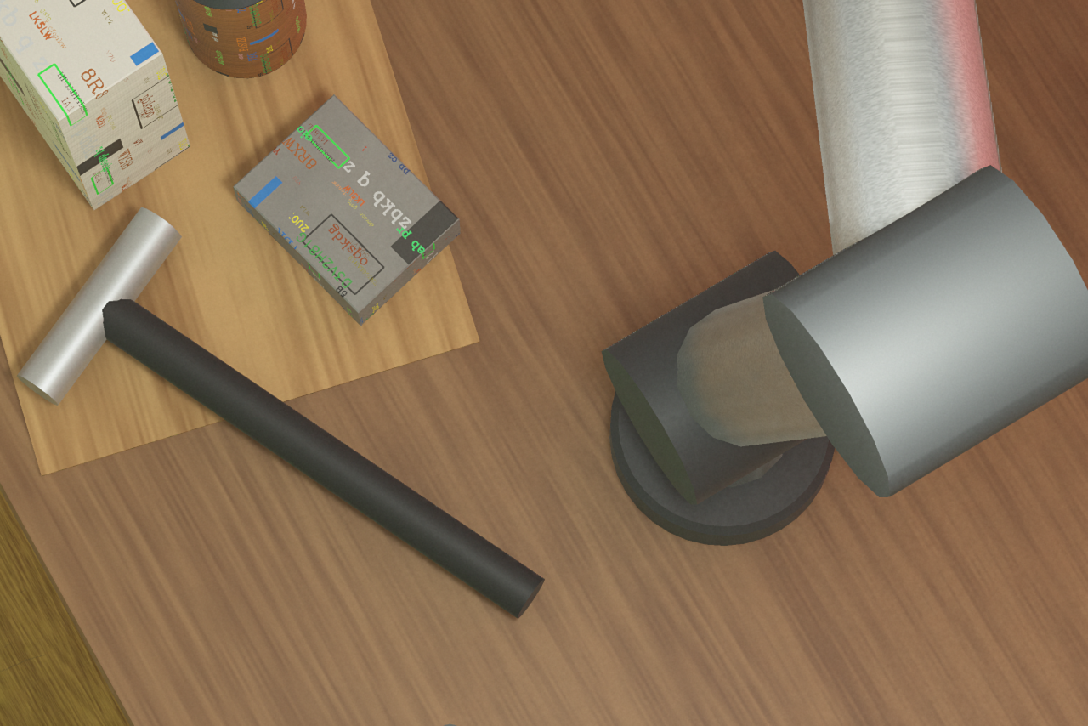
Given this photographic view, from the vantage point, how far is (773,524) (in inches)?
80.34

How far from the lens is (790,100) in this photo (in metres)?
2.127

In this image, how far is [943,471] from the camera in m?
2.079

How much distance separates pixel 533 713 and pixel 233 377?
23.3 cm

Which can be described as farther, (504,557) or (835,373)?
(504,557)

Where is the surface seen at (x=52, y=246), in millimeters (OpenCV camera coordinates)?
(-260, -62, 2106)

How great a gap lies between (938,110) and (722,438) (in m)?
0.405

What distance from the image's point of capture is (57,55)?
1.963 metres

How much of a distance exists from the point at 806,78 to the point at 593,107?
0.115 meters

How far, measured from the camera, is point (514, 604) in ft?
6.686

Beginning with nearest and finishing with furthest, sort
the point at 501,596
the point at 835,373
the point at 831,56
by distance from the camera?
1. the point at 835,373
2. the point at 831,56
3. the point at 501,596

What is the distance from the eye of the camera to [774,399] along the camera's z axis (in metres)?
1.676

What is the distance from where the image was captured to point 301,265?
2.102 metres

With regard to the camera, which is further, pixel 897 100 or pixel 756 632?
pixel 756 632

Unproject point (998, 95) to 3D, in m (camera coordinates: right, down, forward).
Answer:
(0.243, -0.143, 2.128)

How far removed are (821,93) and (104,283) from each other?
61.9 centimetres

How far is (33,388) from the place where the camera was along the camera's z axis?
207.6cm
